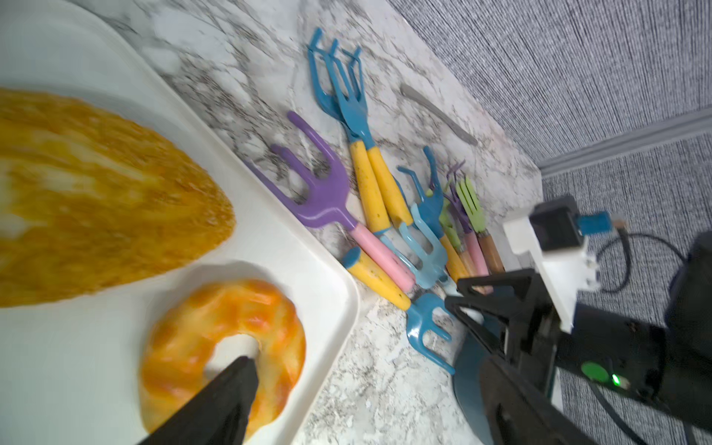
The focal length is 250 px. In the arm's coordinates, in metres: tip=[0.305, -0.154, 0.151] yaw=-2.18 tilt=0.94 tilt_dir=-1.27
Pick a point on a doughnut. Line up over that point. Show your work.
Doughnut: at (226, 309)
Where the gripper would land: (262, 328)
Error right in the picture ≈ -0.026 m
Error up in the picture ≈ 0.014 m
Picture right, in the arm's axes = (cos(yaw), sin(yaw)) = (cos(-2.18), sin(-2.18)) = (-0.572, -0.820)
Picture up, in the arm's axes = (-sin(yaw), cos(yaw)) = (0.820, -0.572)
Move = error right × picture right + error up × picture up = -0.026 × (-0.572, -0.820) + 0.014 × (0.820, -0.572) = (0.026, 0.013) m
Goal = tip + move = (0.305, -0.154) + (0.026, 0.013) = (0.331, -0.141) m
Distance to move = √(0.026² + 0.013²) = 0.029 m
Lined up before the move (within 0.02 m)? 0.029 ≥ 0.02, so no
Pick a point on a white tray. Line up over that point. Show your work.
White tray: at (70, 345)
Where the gripper would land: (262, 328)
Error right in the picture ≈ -0.097 m
Error up in the picture ≈ -0.001 m
Picture right, in the arm's axes = (cos(yaw), sin(yaw)) = (cos(-2.18), sin(-2.18)) = (-0.572, -0.820)
Picture up, in the arm's axes = (-sin(yaw), cos(yaw)) = (0.820, -0.572)
Move = error right × picture right + error up × picture up = -0.097 × (-0.572, -0.820) + (-0.001) × (0.820, -0.572) = (0.055, 0.080) m
Goal = tip + move = (0.305, -0.154) + (0.055, 0.080) = (0.360, -0.074) m
Distance to move = √(0.055² + 0.080²) = 0.097 m
Lined up before the move (within 0.02 m)? 0.097 ≥ 0.02, so no
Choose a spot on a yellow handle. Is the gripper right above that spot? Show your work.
Yellow handle: at (396, 206)
Where the gripper would land: (262, 328)
Error right in the picture ≈ 0.153 m
Error up in the picture ≈ 0.116 m
Picture right, in the arm's axes = (cos(yaw), sin(yaw)) = (cos(-2.18), sin(-2.18)) = (-0.572, -0.820)
Picture up, in the arm's axes = (-sin(yaw), cos(yaw)) = (0.820, -0.572)
Move = error right × picture right + error up × picture up = 0.153 × (-0.572, -0.820) + 0.116 × (0.820, -0.572) = (0.008, -0.192) m
Goal = tip + move = (0.305, -0.154) + (0.008, -0.192) = (0.313, -0.346) m
Distance to move = √(0.008² + (-0.192)²) = 0.192 m
Lined up (within 0.02 m)? 0.192 ≥ 0.02, so no
